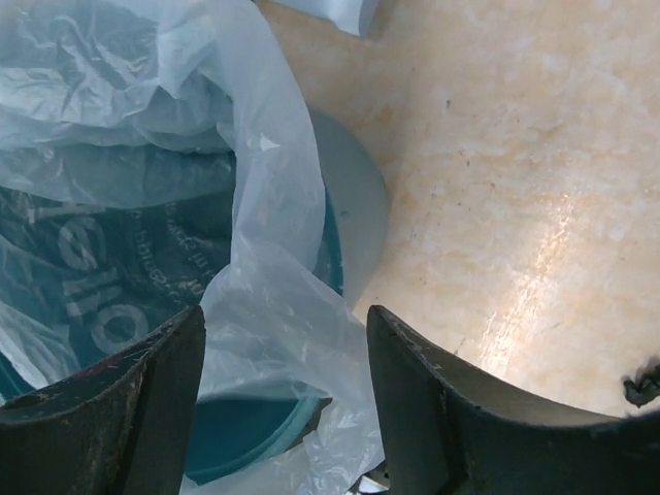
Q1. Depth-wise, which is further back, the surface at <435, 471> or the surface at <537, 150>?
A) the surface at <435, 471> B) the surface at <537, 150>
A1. B) the surface at <537, 150>

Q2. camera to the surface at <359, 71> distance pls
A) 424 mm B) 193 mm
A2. A) 424 mm

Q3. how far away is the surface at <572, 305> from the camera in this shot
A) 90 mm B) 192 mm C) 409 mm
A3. C) 409 mm

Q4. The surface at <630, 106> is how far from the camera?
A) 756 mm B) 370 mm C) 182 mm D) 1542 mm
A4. B) 370 mm

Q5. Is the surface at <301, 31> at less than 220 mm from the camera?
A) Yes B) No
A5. B) No

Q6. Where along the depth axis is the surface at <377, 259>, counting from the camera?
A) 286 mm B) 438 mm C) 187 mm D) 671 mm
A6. B) 438 mm

